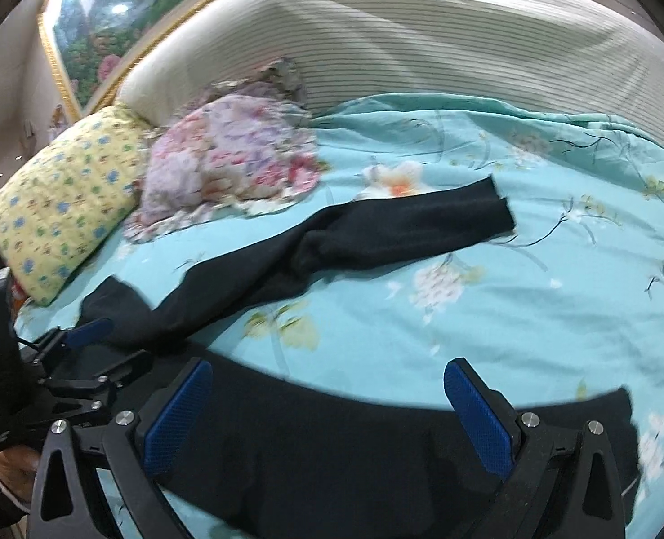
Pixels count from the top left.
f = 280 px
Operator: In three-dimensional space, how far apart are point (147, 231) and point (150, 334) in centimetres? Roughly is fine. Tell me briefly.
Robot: Between point (147, 231) and point (150, 334), the distance is 33 cm.
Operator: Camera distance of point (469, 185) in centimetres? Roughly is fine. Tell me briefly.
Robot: Measured from the camera, point (469, 185) is 27 cm away.
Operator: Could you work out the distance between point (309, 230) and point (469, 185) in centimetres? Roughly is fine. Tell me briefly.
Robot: Between point (309, 230) and point (469, 185), the distance is 19 cm.
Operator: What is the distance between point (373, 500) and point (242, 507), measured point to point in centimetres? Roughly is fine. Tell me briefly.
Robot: A string stretched from point (373, 500) to point (242, 507) would measure 9 cm.
